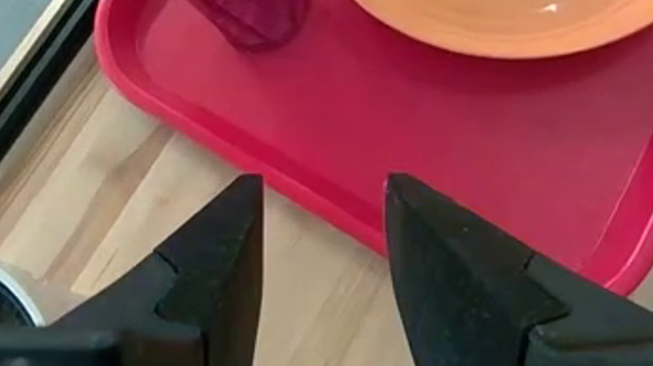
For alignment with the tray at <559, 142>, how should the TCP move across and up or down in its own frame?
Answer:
14.7 centimetres to the right and 8.4 centimetres down
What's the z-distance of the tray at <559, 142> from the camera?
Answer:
about 33.9 centimetres
